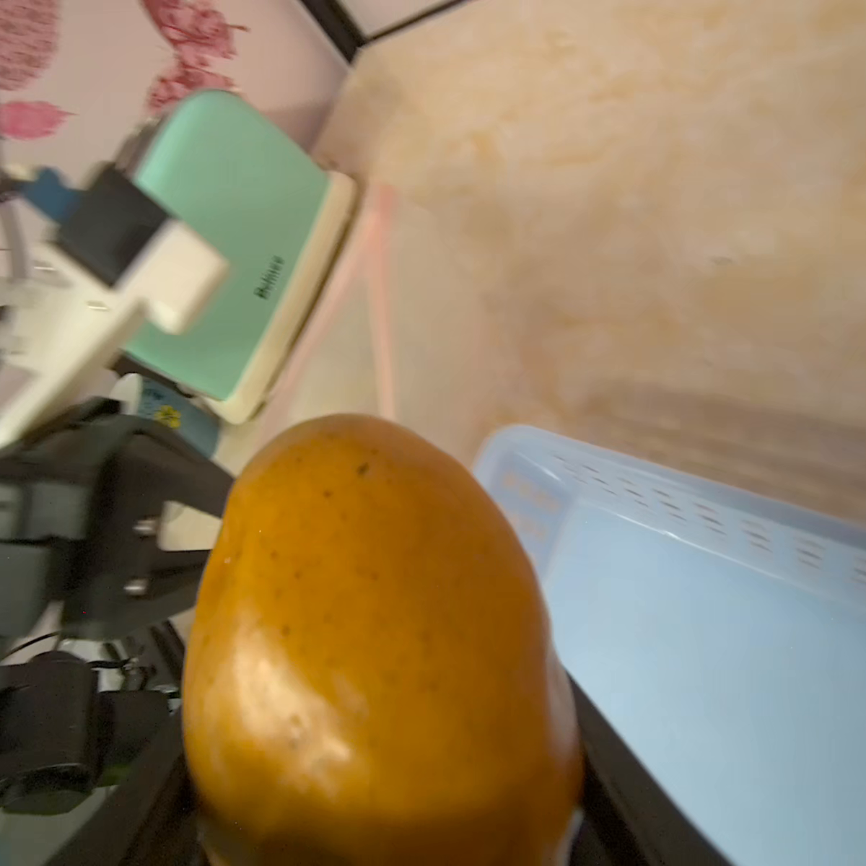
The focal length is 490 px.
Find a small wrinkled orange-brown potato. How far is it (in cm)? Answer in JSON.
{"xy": [382, 719], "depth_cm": 5.5}
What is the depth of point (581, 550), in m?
0.263
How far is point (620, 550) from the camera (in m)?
0.250
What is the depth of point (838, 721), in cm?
18.3
